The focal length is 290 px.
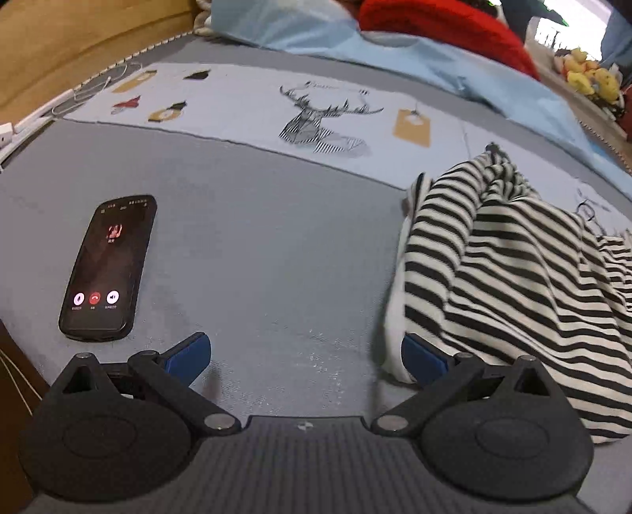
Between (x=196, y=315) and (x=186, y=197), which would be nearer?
(x=196, y=315)

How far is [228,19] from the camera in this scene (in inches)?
23.68

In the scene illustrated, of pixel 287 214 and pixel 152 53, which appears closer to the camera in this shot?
pixel 287 214

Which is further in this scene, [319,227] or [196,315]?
[319,227]

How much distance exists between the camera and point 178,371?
10.3 cm

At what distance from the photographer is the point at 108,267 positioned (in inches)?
8.74

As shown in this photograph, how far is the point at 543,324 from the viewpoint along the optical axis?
0.184m

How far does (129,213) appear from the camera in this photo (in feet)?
0.852

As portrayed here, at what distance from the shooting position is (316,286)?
0.239m

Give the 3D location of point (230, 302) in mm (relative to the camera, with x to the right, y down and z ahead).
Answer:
(-62, 30, 224)

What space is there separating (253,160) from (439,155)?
10.45 inches

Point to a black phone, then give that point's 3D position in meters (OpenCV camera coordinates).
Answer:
(107, 265), at (-0.186, 0.001, 0.223)

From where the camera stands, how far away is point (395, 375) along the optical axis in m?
0.191

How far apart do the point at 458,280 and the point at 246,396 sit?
18.9 centimetres

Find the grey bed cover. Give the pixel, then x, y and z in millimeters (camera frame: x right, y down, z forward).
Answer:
(277, 245), at (-29, -17, 260)

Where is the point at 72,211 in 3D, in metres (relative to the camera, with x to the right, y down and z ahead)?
(-0.288, -0.064, 0.266)

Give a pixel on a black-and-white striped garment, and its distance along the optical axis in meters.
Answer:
[514, 277], 0.210 meters

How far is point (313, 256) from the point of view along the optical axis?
10.07 inches

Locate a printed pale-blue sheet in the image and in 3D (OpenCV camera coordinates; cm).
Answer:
(316,115), at (1.1, -22.9, 40.9)

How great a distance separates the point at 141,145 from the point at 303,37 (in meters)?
0.562

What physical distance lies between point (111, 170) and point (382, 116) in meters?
0.417
